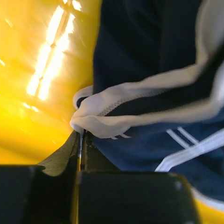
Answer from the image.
Measured along the approach axis, the fingertips are short of the underwear at 151,56 by 1.2 cm.
Relative to the jaws, the side-to-side position of the underwear at 151,56 is 4.1 cm right.
